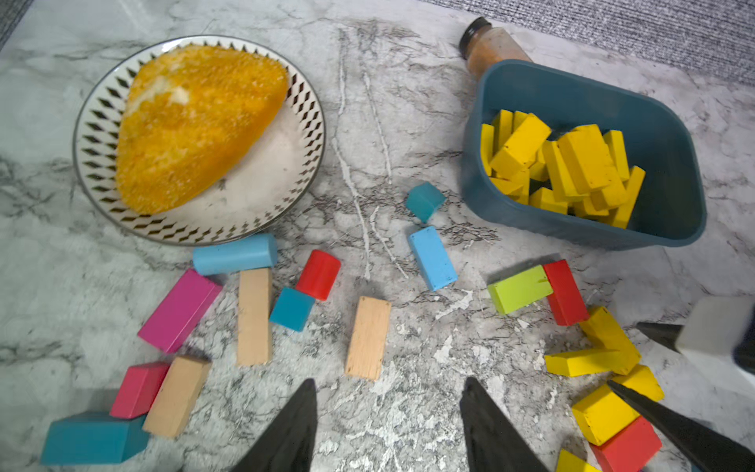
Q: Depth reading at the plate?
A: 26.0 cm
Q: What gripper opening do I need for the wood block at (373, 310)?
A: 2.7 cm
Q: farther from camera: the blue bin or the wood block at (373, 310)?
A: the blue bin
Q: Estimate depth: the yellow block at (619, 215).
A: 28.1 cm
